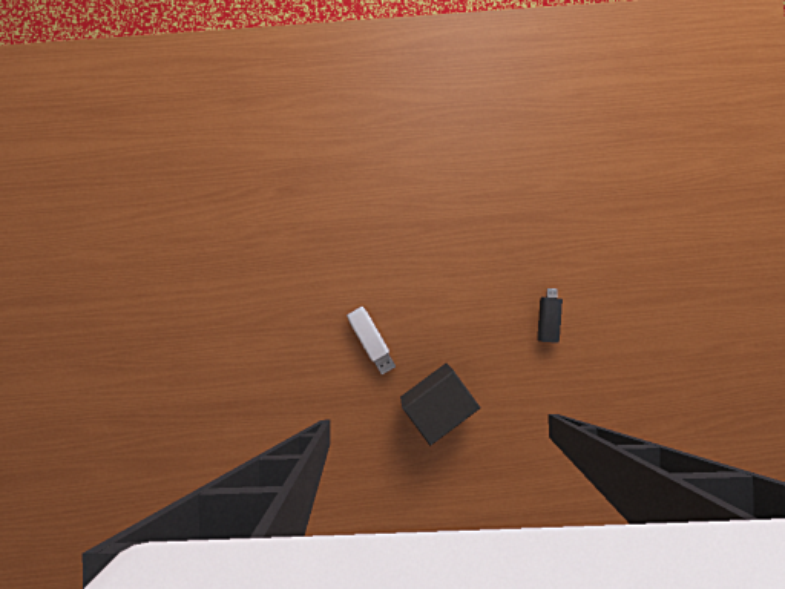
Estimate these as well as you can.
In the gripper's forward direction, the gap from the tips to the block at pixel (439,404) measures 2.9 inches.
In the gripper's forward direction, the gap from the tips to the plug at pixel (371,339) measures 3.6 inches.
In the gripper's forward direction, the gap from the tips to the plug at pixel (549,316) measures 3.7 inches.
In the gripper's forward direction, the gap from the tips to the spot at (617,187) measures 4.0 inches.
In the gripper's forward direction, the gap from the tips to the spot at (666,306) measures 4.0 inches.
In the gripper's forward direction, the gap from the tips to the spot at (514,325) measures 4.0 inches.
